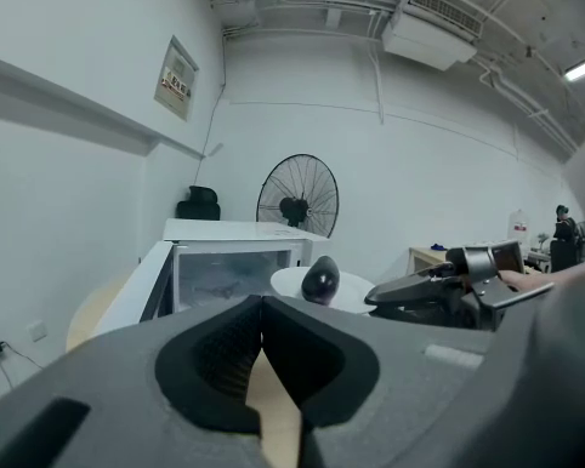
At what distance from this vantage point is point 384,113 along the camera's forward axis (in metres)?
1.654

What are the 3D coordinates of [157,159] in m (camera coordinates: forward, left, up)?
(0.977, 0.921, 0.500)

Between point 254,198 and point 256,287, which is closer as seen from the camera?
point 256,287

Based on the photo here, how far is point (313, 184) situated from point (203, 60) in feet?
4.993

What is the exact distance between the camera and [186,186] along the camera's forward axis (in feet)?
4.633

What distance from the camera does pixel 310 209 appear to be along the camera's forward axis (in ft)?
4.463

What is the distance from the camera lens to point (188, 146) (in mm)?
1243

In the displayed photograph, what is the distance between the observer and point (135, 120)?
0.650m

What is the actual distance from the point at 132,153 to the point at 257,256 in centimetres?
108.5

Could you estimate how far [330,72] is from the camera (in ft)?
5.049

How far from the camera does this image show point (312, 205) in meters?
1.357

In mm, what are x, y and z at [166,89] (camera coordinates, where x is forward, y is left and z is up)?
(831, 833, 988)

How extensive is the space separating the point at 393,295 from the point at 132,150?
55.58 inches

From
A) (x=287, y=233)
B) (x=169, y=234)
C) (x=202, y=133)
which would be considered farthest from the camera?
(x=202, y=133)

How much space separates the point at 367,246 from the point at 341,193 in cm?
61.3

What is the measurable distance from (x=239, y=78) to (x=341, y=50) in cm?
122.1

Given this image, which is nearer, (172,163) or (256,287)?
(256,287)

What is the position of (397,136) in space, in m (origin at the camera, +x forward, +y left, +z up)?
(1.707, -1.156, 0.991)

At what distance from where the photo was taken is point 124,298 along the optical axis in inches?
4.66

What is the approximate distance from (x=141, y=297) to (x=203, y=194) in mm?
1561

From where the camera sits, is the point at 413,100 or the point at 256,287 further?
the point at 413,100

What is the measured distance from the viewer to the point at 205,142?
152.0cm

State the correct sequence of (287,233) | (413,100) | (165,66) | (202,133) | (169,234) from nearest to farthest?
(169,234), (287,233), (165,66), (202,133), (413,100)
